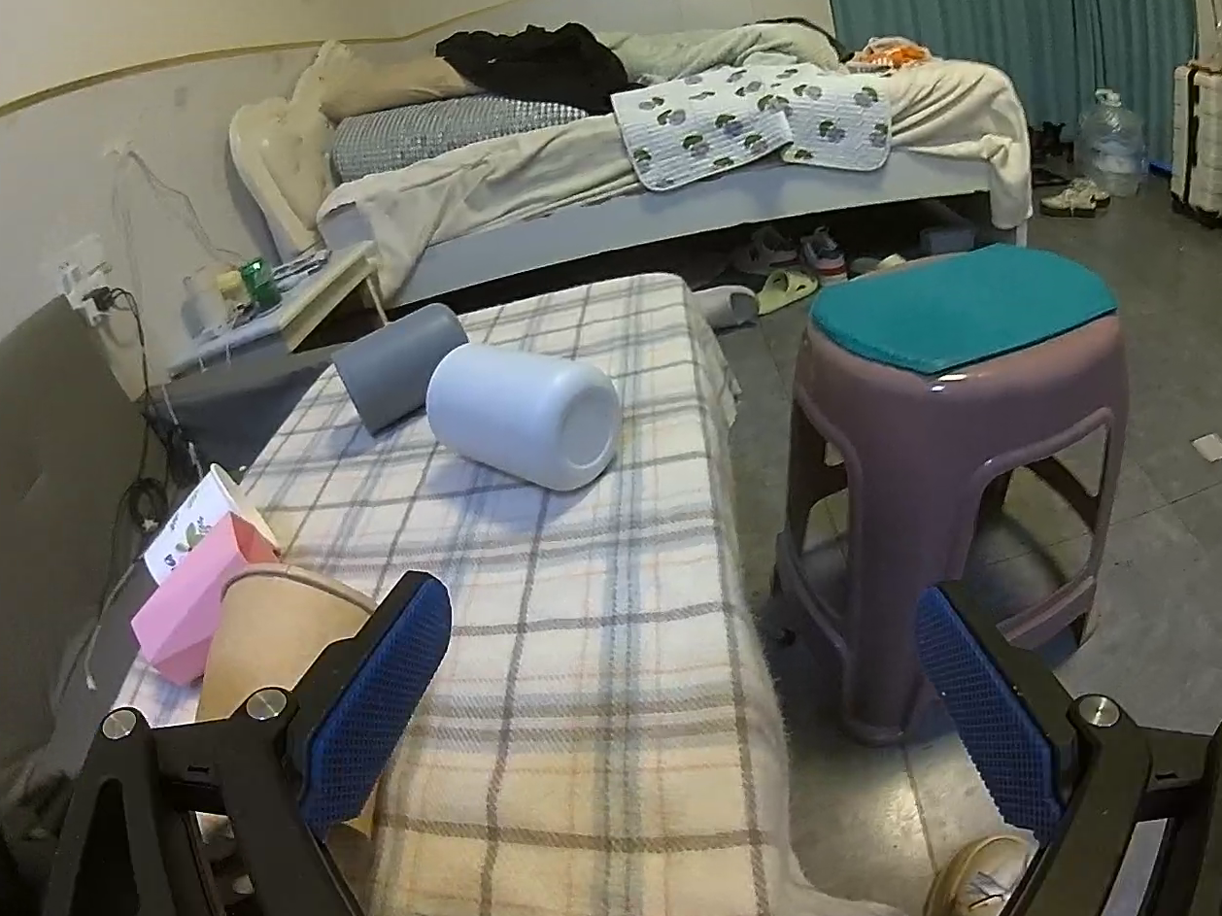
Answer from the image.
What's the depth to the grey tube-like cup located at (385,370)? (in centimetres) about 40.2 cm
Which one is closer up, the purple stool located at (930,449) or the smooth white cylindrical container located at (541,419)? the smooth white cylindrical container
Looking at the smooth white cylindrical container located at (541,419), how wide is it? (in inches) about 2.6 in
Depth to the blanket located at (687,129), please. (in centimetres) about 134.0 cm
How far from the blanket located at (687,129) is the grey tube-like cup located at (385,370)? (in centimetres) about 116.5 cm
